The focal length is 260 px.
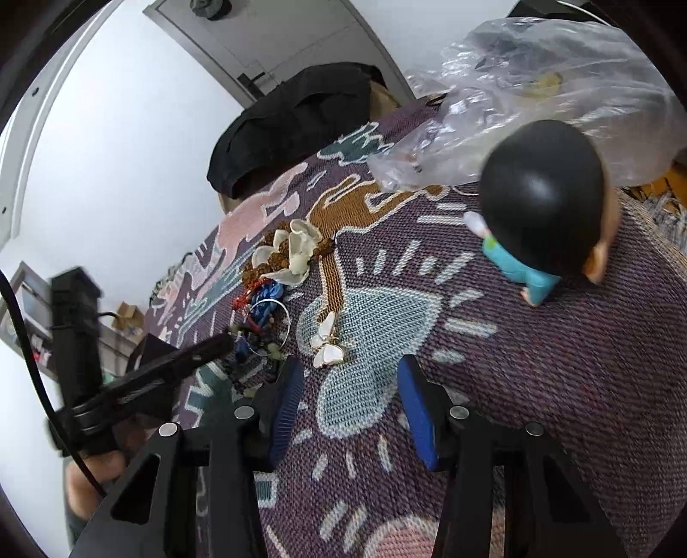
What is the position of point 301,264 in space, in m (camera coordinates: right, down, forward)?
(-0.042, -0.028, 0.237)

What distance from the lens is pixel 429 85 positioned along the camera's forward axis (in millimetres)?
186

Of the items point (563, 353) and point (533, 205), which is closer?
point (533, 205)

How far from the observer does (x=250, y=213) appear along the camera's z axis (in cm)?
41.0

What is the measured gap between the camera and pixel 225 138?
0.560 m

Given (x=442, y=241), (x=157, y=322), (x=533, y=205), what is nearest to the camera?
(x=533, y=205)

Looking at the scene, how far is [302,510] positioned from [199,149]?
1.788m

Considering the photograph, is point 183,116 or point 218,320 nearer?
point 218,320

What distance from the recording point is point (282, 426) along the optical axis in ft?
0.244

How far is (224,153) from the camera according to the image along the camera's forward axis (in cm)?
54.9

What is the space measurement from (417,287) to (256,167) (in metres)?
0.533

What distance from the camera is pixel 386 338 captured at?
160 millimetres

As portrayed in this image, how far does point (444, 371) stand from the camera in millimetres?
128

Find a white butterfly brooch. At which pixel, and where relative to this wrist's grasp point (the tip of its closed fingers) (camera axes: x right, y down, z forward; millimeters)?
(327, 345), offset (-15, -2, 50)

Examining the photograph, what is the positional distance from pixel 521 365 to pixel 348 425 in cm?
10.0

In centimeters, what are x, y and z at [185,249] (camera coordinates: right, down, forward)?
(-124.5, -35.4, 174.0)

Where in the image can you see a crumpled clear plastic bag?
(536,86)

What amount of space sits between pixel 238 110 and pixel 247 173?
1096 mm

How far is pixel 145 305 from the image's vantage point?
79.18 inches
